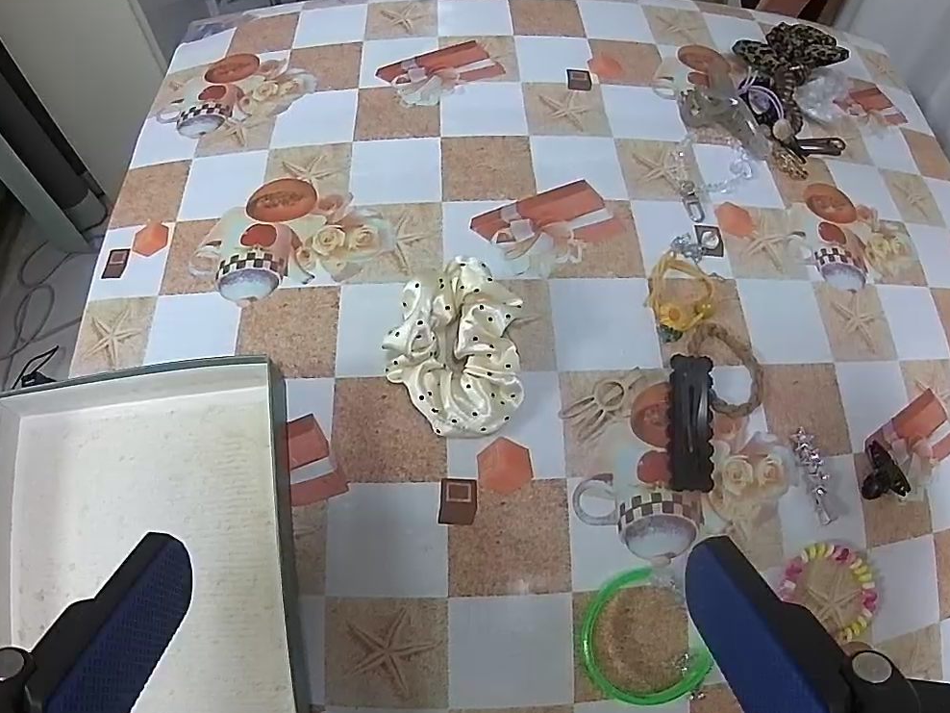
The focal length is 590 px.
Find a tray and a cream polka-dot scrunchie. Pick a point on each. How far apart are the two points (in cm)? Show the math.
Tray: pixel (173, 472), depth ≈ 32.8 cm
Cream polka-dot scrunchie: pixel (456, 342), depth ≈ 32.3 cm
Difference across the image ≈ 18.5 cm
Depth difference = 32.8 - 32.3 = 0.5 cm
Straight-line distance = √(difference across the image² + depth difference²) = √(18.5² + 0.5²) = 18.5 cm
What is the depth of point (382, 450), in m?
0.33
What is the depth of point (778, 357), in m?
0.34
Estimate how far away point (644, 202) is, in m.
0.39
